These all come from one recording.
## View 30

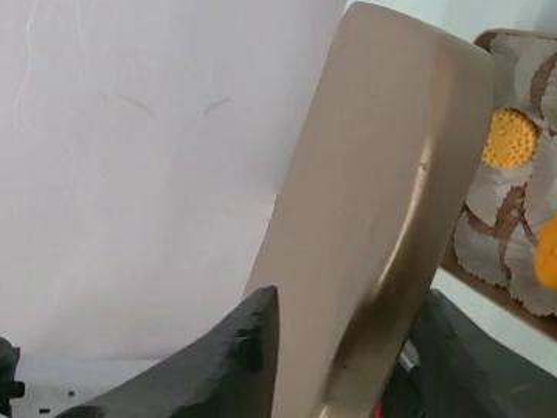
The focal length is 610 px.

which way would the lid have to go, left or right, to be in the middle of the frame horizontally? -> left
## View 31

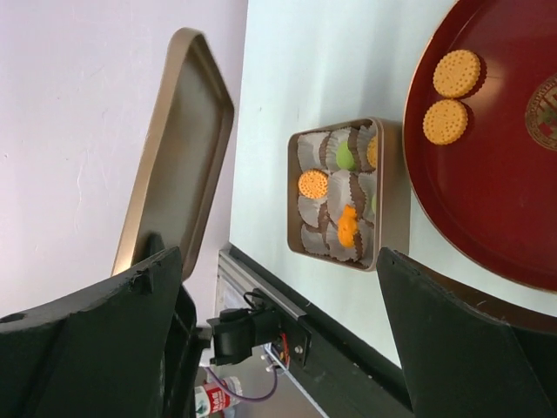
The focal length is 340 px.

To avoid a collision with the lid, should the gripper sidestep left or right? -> right
